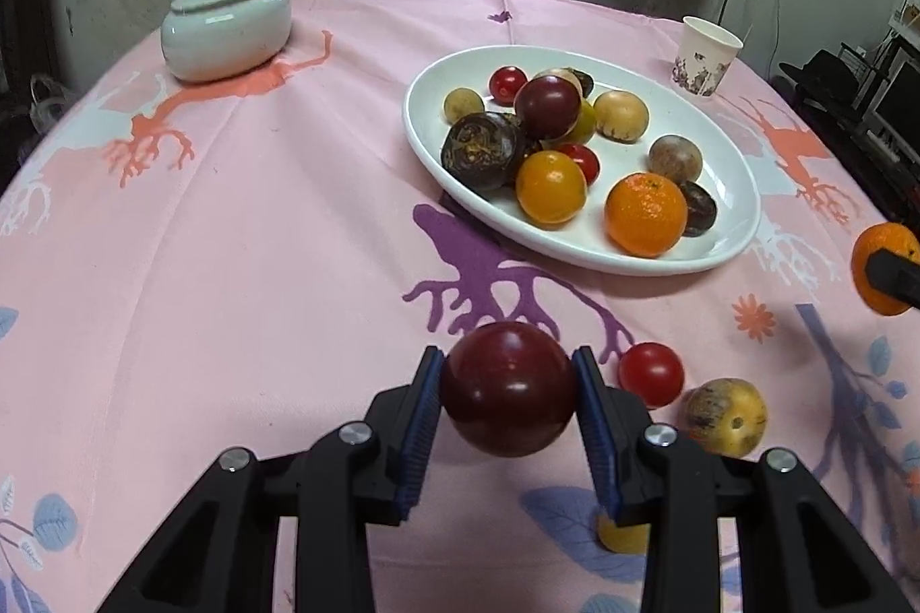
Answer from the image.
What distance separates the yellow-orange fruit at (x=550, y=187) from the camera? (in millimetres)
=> ~205 mm.
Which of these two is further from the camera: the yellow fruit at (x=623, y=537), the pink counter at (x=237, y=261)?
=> The pink counter.
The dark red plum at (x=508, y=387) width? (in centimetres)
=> ~3.5 cm.
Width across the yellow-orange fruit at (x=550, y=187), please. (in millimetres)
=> ~37 mm.
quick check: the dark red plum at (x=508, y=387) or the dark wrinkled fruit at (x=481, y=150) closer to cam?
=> The dark red plum.
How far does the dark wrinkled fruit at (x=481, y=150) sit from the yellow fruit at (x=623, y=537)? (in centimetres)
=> ~18.8 cm.
